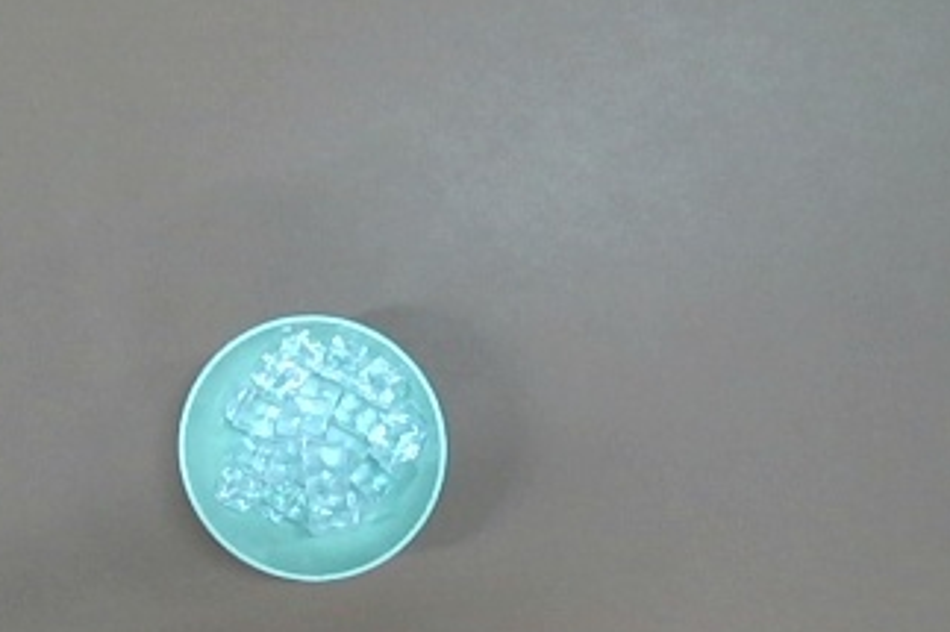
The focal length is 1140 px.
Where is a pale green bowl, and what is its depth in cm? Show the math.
Location: (286, 554)
Opposite edges: (180, 448), (445, 448)
Apparent size = 445 − 180 = 265 px
True size ≈ 13.4 cm
Depth = focal length × true size ÷ apparent size = 1140 × 13.4 ÷ 265 = 57.6 cm
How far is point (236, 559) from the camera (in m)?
0.633
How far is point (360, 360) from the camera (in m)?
0.585
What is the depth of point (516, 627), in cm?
63.9
